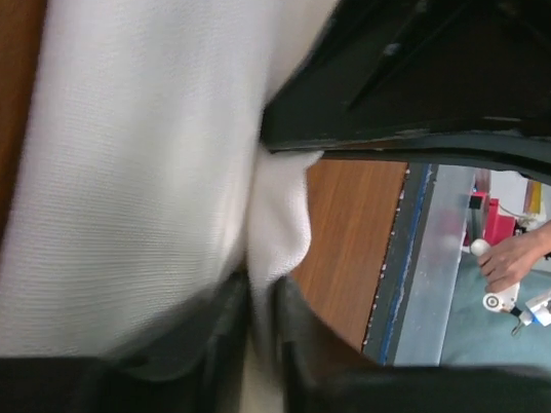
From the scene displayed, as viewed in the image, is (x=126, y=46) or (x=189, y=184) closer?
(x=126, y=46)

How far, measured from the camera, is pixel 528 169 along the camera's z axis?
105mm

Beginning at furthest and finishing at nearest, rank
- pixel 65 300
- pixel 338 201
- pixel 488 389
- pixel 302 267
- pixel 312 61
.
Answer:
pixel 338 201 → pixel 302 267 → pixel 312 61 → pixel 65 300 → pixel 488 389

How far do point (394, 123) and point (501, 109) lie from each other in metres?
0.026

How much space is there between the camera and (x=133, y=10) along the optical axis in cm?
9.1

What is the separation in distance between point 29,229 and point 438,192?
49.7 centimetres

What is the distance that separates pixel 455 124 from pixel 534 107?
0.016m

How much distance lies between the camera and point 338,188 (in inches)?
9.12

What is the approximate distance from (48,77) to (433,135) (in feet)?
0.284

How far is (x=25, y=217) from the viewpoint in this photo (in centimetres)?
7.9

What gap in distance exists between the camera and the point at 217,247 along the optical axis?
129 millimetres

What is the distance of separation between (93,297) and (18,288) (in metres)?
0.016

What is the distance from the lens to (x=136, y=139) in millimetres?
98

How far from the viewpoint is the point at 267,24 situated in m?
0.134

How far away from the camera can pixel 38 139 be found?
3.15 inches

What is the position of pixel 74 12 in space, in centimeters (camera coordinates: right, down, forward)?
(-4.1, -3.9, 8.2)

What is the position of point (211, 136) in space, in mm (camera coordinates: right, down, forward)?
(-19, -21, 120)

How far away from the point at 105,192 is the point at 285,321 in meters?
0.052

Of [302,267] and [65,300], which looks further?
[302,267]

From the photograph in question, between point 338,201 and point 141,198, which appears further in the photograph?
point 338,201

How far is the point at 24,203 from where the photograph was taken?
0.079 meters

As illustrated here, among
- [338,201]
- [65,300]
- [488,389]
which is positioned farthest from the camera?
[338,201]

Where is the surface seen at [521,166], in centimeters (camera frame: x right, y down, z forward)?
(6.6, -1.1, 10.6)
